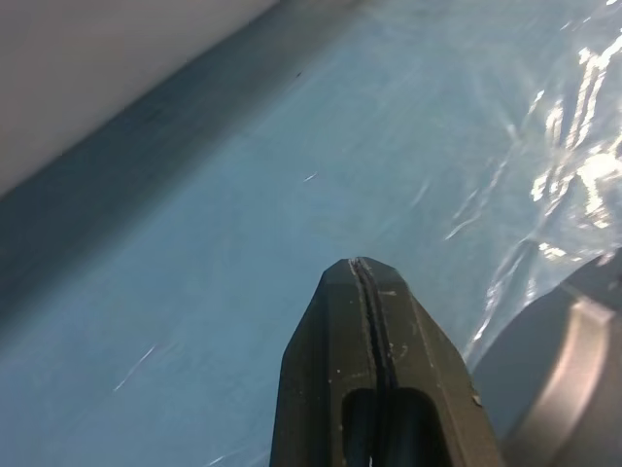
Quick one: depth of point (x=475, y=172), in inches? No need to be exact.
It's roughly 10 inches from the lens.
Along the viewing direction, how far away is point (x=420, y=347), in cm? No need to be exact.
7 centimetres or so.
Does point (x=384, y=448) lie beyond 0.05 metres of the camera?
Yes
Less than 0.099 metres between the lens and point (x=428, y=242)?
No
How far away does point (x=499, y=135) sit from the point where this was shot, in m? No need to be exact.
It's roughly 0.28 metres from the lens.
